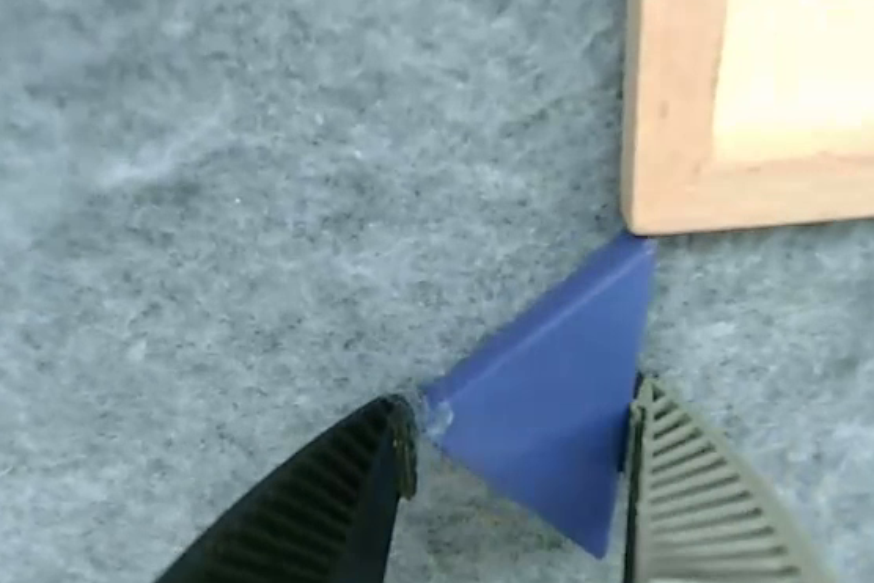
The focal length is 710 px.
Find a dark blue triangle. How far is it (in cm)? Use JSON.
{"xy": [555, 381], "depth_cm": 10.7}
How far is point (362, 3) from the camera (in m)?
0.085
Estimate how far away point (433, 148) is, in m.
0.095
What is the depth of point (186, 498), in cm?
13.4
